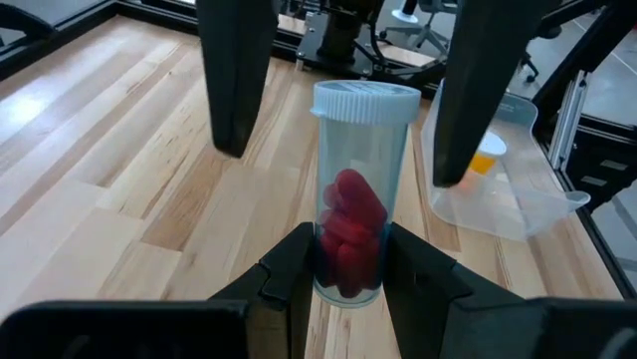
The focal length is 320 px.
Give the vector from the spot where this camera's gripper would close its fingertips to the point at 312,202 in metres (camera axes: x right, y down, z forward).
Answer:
(-0.019, 0.003, 0.236)

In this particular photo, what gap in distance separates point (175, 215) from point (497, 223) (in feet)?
1.11

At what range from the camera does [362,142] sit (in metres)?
0.08

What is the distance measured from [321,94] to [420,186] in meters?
0.34

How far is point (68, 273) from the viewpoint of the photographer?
0.800ft

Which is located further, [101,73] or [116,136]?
[101,73]

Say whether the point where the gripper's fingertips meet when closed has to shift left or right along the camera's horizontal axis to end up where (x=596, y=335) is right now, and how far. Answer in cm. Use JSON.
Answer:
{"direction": "right", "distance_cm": 2.0}

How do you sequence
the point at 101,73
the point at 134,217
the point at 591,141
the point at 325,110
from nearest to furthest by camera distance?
the point at 325,110, the point at 134,217, the point at 101,73, the point at 591,141

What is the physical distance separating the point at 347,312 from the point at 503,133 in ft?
1.20

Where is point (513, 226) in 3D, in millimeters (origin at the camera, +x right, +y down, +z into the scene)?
(216, 50, 358)

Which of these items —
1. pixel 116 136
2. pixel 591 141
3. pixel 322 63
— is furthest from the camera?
pixel 591 141

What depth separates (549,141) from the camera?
21.08 inches

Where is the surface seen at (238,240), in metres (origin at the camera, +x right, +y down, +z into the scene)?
(-0.075, 0.054, 0.295)

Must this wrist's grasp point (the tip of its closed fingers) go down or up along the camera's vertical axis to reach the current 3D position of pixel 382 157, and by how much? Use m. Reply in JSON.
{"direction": "up", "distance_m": 0.026}

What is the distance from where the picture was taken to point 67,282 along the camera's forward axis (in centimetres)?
24.0

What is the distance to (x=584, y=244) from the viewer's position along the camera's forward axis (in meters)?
0.39

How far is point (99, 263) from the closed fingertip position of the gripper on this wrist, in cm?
24.0

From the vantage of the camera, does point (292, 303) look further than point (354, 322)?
No

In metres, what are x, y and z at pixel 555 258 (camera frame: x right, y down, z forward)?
(0.271, 0.088, 0.367)

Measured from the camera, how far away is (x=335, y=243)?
0.09 metres

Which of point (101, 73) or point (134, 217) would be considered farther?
point (101, 73)

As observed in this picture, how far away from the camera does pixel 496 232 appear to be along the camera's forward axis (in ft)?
1.21

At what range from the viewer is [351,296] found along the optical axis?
93 millimetres

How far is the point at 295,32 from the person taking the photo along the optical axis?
22.93 inches

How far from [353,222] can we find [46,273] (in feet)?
0.89

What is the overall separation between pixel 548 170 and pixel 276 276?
54.8 cm

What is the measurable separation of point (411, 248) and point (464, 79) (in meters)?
0.04
